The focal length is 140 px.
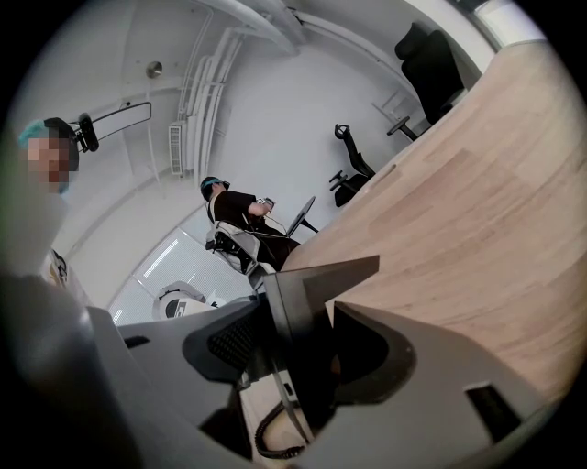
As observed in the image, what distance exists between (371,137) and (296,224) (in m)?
1.494

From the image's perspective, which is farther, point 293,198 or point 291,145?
point 293,198

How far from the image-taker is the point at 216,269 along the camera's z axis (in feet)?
6.717

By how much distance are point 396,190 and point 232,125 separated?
272.7cm

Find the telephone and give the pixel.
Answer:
(303, 311)

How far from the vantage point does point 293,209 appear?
2.565 m

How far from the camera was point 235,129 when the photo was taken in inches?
75.74

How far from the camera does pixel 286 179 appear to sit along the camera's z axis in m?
2.234

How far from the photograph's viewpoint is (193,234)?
2098 mm

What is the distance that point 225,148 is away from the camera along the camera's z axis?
2211 millimetres

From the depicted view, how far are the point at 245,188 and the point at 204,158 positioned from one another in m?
0.961

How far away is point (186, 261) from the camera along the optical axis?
185.5 cm

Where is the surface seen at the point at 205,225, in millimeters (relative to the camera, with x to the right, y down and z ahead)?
(-1630, -173, 2269)

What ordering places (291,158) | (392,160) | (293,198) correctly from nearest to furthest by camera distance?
1. (392,160)
2. (291,158)
3. (293,198)

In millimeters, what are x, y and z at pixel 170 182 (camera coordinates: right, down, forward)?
(-2555, -1071, 2163)

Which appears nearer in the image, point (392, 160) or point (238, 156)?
point (392, 160)

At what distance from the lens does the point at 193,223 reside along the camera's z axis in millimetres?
2172

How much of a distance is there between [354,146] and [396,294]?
1614 millimetres
